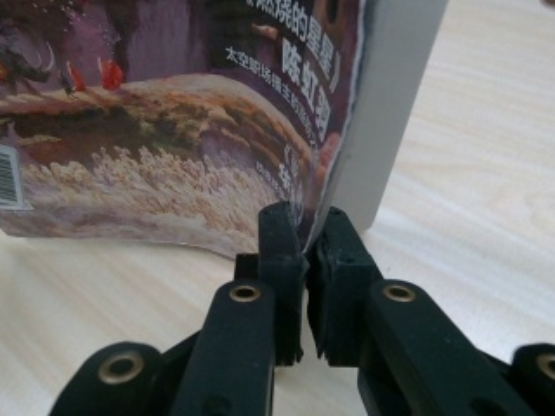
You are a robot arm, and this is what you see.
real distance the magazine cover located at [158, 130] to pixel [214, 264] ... 8.0 centimeters
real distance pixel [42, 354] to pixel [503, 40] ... 37.0 centimeters
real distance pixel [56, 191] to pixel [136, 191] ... 3.8 centimeters
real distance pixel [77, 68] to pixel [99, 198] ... 7.6 centimeters
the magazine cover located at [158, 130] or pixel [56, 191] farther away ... pixel [56, 191]
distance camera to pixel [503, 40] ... 30.0 centimeters
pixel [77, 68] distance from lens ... 10.5 centimeters
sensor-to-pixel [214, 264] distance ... 18.5 centimeters
